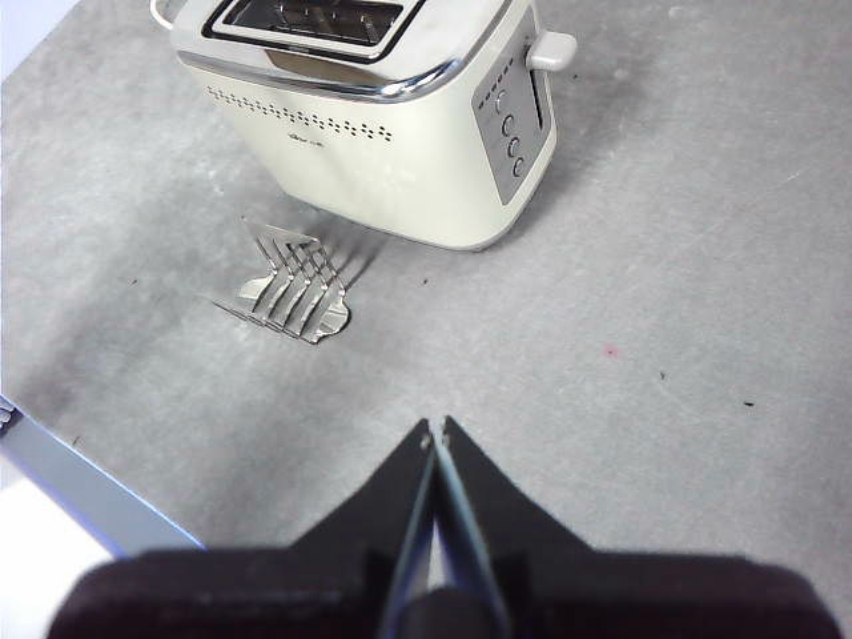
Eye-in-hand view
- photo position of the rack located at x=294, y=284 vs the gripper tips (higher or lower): Higher
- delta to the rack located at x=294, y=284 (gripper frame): Left 12.4 centimeters, down 9.1 centimeters, forward 39.7 centimeters
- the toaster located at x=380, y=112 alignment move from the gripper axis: Left 3.4 centimeters, up 5.7 centimeters
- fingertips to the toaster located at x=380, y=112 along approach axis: 26.9 centimeters
